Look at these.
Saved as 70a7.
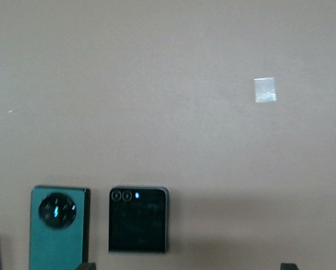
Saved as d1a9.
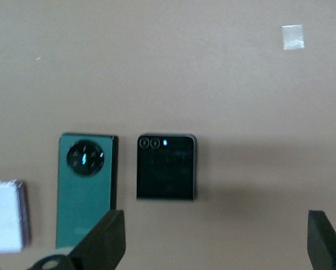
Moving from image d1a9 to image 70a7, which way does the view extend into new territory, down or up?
Up
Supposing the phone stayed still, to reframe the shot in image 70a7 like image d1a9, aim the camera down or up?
Down
